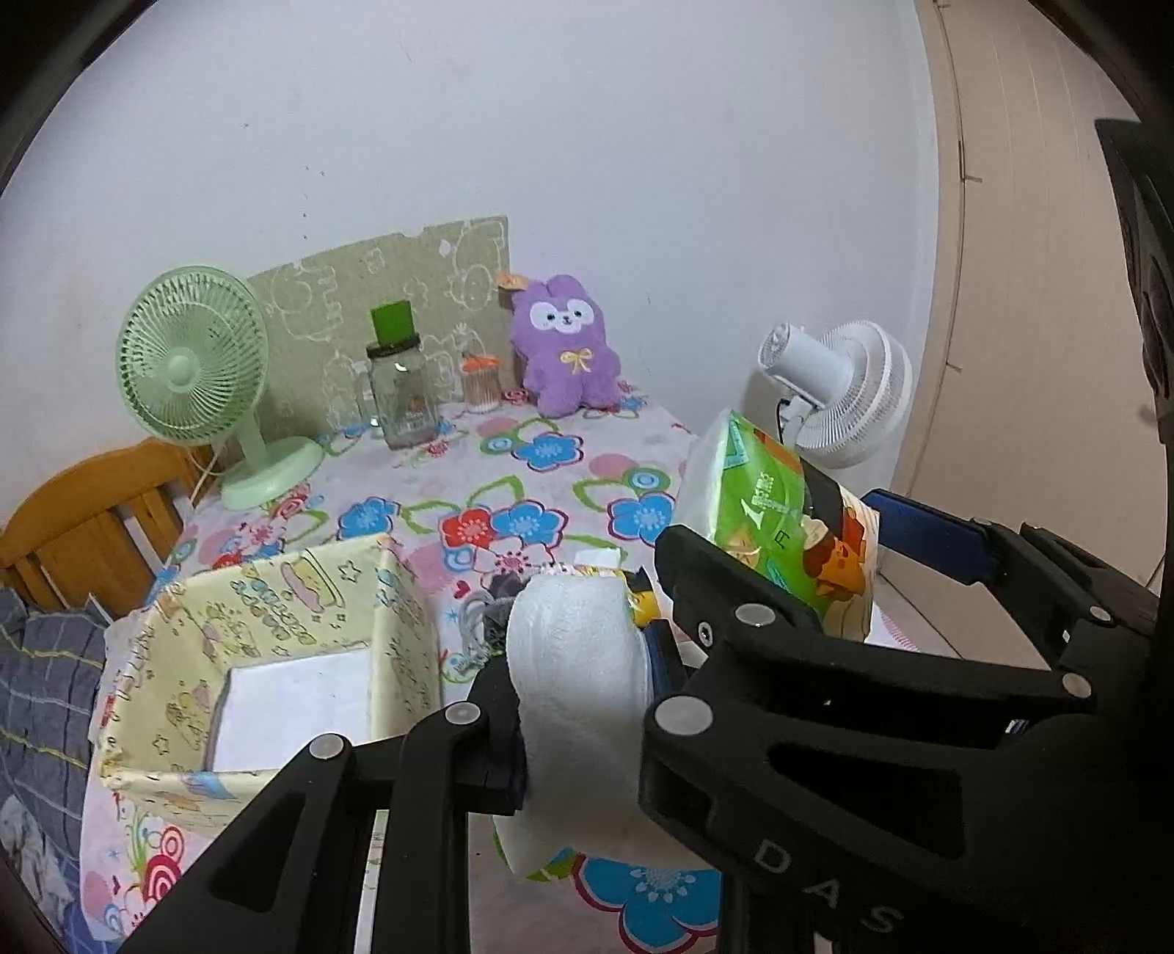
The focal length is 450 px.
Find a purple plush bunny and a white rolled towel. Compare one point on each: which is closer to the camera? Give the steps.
Purple plush bunny: pixel (562, 346), depth ≈ 57.2 cm
White rolled towel: pixel (580, 705), depth ≈ 8.2 cm
Depths: 8.2 < 57.2
Answer: white rolled towel
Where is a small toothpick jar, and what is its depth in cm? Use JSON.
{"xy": [481, 382], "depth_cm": 60.2}
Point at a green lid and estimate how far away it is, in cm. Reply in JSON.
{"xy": [392, 324], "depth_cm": 47.5}
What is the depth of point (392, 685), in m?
0.172
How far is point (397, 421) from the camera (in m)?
0.527
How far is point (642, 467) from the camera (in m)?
0.482
